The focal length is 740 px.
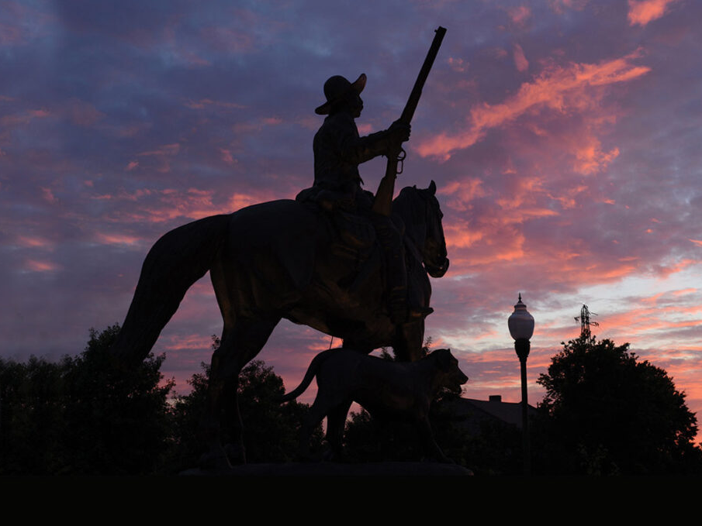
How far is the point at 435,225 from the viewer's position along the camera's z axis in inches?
370

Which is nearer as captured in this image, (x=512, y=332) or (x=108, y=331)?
(x=512, y=332)

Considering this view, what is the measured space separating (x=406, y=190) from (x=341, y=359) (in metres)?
2.61

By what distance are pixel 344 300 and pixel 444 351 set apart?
139 cm

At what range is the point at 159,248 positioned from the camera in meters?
7.31

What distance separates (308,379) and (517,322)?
19.3 feet

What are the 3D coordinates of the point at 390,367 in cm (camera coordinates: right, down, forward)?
(42, 112, 785)

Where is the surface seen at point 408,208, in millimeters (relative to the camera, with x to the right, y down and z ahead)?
(709, -670, 9082)

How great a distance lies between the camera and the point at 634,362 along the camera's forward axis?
38.7 meters

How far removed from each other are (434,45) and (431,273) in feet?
9.42

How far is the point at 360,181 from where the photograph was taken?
8.25 metres

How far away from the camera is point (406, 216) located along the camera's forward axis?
9027 mm

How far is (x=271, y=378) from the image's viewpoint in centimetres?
4113

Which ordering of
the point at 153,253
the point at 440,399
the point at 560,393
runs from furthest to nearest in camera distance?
the point at 560,393, the point at 440,399, the point at 153,253

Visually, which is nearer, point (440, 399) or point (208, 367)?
point (440, 399)

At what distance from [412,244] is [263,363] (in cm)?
3776

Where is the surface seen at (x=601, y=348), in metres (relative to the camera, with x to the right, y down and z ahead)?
(13.51, 4.64, 39.39)

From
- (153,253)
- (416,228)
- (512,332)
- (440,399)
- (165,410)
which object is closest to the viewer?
(153,253)

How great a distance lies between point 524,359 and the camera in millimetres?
12669

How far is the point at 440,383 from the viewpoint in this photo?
27.1 feet

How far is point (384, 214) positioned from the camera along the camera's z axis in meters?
8.39

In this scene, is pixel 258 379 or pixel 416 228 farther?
pixel 258 379

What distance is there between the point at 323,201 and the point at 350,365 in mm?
1727
